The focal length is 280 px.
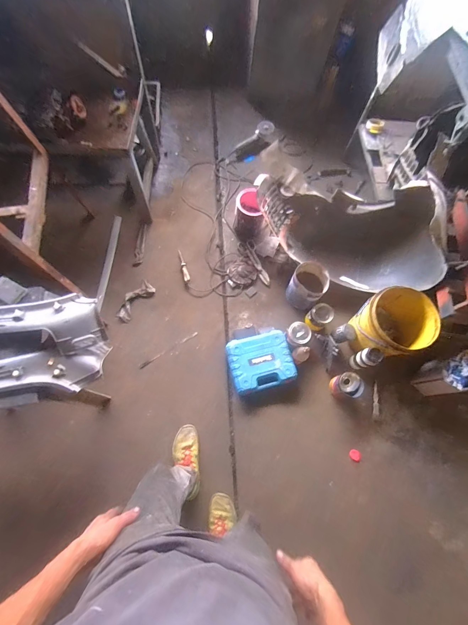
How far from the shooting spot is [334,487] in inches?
46.63

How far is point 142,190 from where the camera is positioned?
143.3 cm

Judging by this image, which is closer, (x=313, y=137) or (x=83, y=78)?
(x=83, y=78)

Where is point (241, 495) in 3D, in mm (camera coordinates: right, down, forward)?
(32, 734, 1147)

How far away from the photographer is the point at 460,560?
3.701 ft

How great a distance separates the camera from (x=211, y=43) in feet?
6.421

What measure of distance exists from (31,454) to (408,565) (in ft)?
5.257

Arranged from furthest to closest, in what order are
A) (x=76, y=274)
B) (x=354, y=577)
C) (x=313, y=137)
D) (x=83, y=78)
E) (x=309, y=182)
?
1. (x=313, y=137)
2. (x=309, y=182)
3. (x=76, y=274)
4. (x=83, y=78)
5. (x=354, y=577)

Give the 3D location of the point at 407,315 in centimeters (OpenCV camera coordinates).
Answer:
(74.3, 1.4, 122.3)

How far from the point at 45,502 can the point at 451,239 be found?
6.410 ft

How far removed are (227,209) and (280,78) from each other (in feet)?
2.856

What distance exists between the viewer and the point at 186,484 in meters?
0.934

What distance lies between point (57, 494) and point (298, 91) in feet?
8.019

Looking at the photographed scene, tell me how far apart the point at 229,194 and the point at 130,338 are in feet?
3.105

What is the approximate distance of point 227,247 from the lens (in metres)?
1.509

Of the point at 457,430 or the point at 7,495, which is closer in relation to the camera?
the point at 7,495

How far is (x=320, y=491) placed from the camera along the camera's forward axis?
1.175 m

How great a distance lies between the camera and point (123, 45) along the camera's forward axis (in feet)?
3.928

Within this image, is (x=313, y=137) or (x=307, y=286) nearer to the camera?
(x=307, y=286)

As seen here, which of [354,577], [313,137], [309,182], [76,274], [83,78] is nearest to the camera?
[354,577]

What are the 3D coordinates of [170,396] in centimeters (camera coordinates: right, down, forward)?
(-28.9, 37.9, 129.0)

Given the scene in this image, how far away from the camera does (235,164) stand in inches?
64.98

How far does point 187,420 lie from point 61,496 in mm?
591
